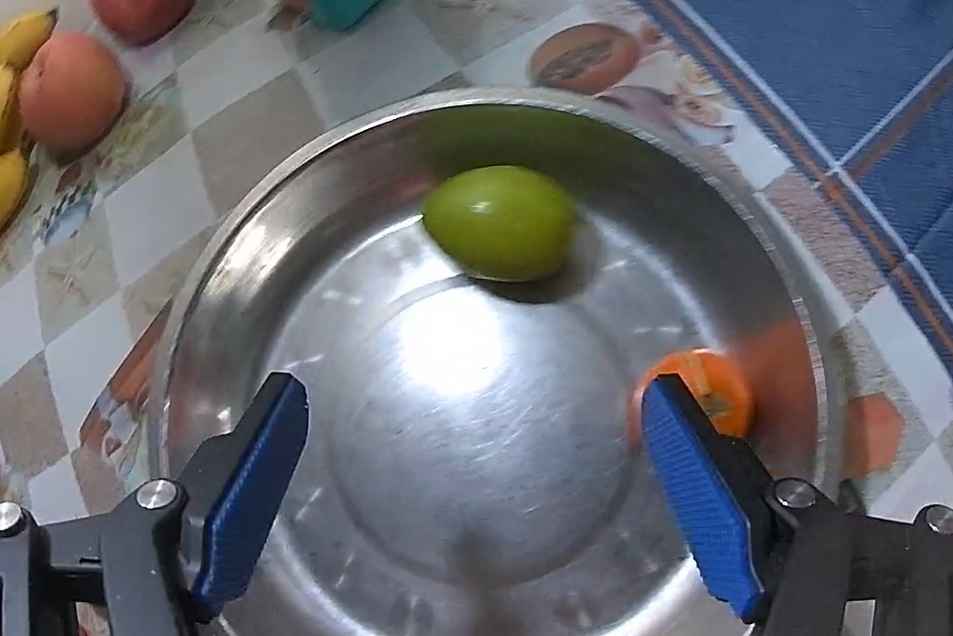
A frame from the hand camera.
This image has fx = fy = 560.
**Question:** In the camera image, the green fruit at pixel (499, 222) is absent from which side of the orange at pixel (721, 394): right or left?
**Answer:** Right.

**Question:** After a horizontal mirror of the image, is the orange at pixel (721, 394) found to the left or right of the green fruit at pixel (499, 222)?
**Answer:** Left.

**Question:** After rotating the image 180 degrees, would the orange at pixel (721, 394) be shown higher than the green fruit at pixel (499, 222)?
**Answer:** Yes.

